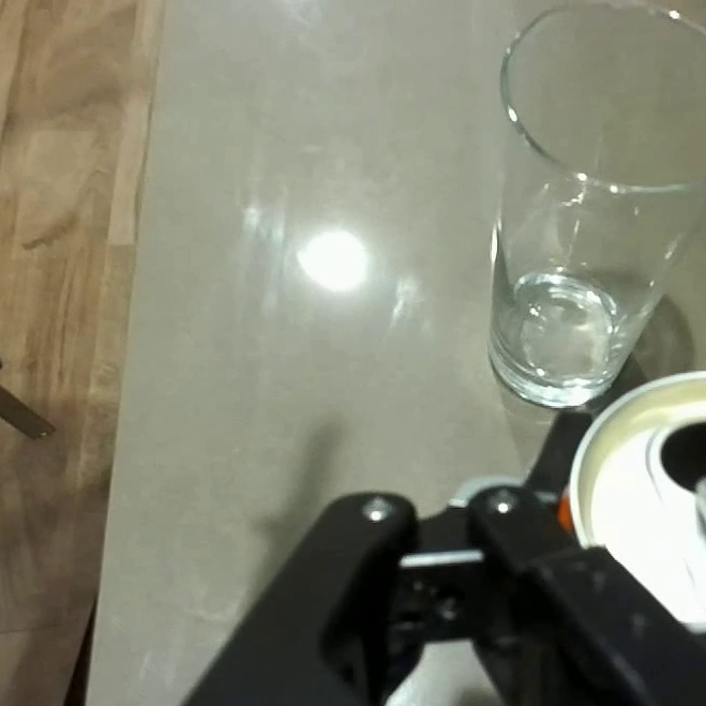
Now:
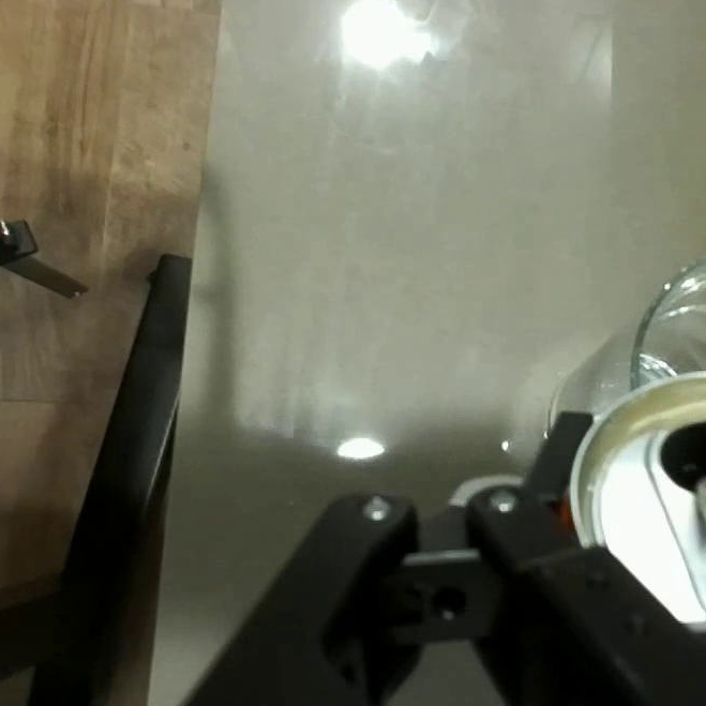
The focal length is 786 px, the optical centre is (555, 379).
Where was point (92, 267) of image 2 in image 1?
[69, 484]
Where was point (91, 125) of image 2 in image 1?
[69, 355]
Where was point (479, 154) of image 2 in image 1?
[394, 143]
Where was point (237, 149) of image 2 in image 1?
[174, 159]
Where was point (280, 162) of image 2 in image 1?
[214, 165]
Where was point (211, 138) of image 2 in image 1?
[151, 153]
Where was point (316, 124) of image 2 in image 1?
[245, 135]
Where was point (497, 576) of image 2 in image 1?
on the gripper
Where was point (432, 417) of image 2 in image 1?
[373, 356]
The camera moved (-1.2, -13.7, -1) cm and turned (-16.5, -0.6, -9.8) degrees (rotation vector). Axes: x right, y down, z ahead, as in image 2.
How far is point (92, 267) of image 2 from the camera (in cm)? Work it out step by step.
Same point in image 1: (69, 484)
Lens distortion: small
Corrected for the turn = (69, 484) rotated by (16.5, 0.6, 9.8) degrees = (80, 172)
Parallax in y = 172 - 267 = -95 px
Pixels from centre = 172 - 379 = -207 px
Depth = (focal length * move down - pixels from centre * move ahead) / parallax = (786 * (-13.7) - (-207) * (-1)) / (-95) = (-10768.2 - 207) / (-95) = -10975.2 / (-95) = 115.5 cm
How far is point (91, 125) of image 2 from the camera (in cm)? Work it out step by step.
Same point in image 1: (69, 355)
Lens distortion: small
Corrected for the turn = (69, 355) rotated by (16.5, 0.6, 9.8) degrees = (79, 32)
Parallax in y = 32 - 125 = -93 px
Pixels from centre = 32 - 379 = -347 px
Depth = (focal length * move down - pixels from centre * move ahead) / parallax = (786 * (-13.7) - (-347) * (-1)) / (-93) = (-10768.2 - 347) / (-93) = -11115.2 / (-93) = 119.5 cm
